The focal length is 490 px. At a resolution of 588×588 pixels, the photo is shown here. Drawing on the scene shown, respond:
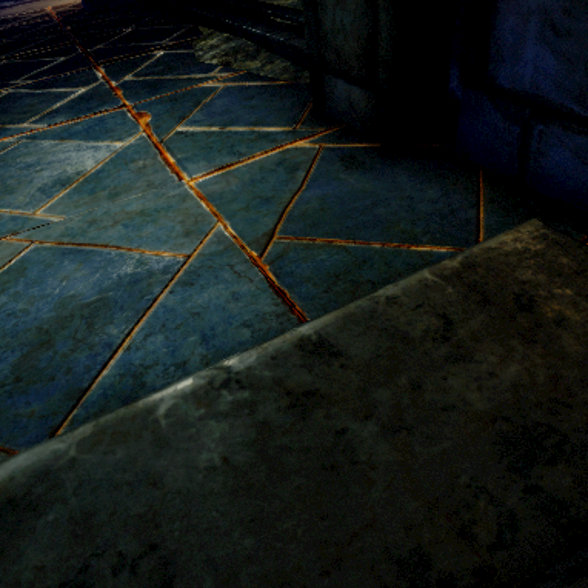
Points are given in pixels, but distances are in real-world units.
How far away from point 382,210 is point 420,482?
0.97 m

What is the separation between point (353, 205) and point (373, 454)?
971mm

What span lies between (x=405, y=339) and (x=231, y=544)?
1.34 ft

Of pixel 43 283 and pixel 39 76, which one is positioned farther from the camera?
pixel 39 76

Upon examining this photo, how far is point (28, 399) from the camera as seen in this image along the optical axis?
105 cm

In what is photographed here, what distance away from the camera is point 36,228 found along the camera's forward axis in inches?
63.9

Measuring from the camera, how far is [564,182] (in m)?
1.37

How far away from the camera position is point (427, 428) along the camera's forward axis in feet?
2.35

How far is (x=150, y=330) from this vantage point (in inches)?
46.0

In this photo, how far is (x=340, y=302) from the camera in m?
1.19

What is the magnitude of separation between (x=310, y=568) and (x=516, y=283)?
1.96 ft

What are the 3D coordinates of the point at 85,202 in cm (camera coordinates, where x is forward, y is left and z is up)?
(177, 77, 34)

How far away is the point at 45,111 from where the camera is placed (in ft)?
8.78

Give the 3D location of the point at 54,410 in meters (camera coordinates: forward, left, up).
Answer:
(1.02, 0.49, -0.23)

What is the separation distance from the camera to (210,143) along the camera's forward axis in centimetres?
203

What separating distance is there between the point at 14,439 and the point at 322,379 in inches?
25.1

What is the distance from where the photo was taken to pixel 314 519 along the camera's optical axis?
0.64m

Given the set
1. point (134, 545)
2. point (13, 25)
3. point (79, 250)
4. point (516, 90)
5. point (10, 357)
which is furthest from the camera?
point (13, 25)

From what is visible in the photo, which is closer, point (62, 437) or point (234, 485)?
point (234, 485)

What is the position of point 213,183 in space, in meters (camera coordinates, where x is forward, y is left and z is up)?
(1.77, 0.30, 0.41)

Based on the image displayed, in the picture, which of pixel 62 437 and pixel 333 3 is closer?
pixel 62 437

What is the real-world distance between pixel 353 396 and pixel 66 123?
2389mm

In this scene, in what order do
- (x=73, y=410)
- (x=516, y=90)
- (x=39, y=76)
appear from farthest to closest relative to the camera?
(x=39, y=76) > (x=516, y=90) > (x=73, y=410)
